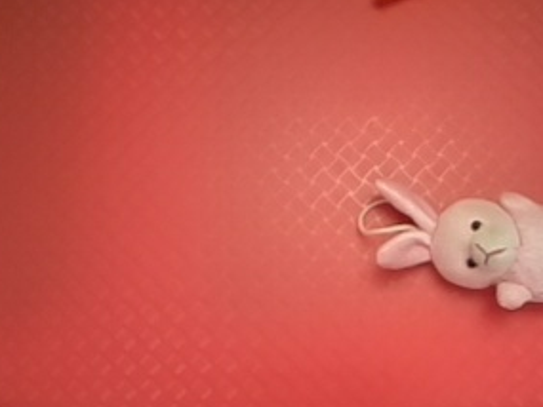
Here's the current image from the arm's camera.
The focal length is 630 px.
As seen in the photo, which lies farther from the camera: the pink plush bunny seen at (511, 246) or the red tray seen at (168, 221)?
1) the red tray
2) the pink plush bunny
1) the red tray

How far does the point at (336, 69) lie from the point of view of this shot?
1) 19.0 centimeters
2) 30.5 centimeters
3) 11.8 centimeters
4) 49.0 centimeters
2) 30.5 centimeters

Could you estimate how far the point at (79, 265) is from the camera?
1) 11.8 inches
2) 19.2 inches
1) 11.8 inches

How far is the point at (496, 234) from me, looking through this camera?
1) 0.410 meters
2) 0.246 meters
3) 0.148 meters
2) 0.246 meters

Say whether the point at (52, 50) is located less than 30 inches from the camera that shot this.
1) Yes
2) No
1) Yes

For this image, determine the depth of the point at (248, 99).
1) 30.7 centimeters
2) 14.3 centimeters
1) 30.7 centimeters

